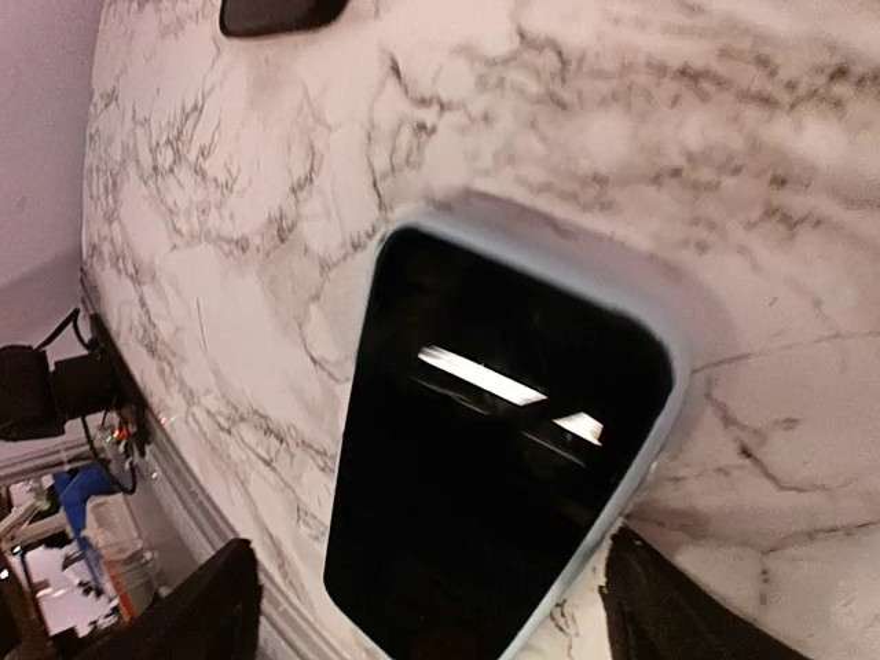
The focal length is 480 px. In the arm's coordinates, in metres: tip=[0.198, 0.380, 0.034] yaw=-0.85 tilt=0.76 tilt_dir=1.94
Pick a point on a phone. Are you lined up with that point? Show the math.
Phone: at (517, 392)
Going straight down, the gripper lands at: (478, 532)
Error right in the image ≈ 0.008 m
Error up in the image ≈ 0.038 m
Image right, in the arm's axes = (cos(yaw), sin(yaw)) = (cos(-0.85), sin(-0.85)) = (0.660, -0.751)
Image up, in the arm's axes = (-sin(yaw), cos(yaw)) = (0.751, 0.660)
Move = error right · image right + error up · image up = 0.008 · (0.660, -0.751) + 0.038 · (0.751, 0.660) = (0.034, 0.019) m
Goal = tip + move = (0.198, 0.380) + (0.034, 0.019) = (0.232, 0.399) m
Length of the move = √(0.034² + 0.019²) = 0.039 m
Lined up (within 0.02 m)? 0.039 ≥ 0.02, so no
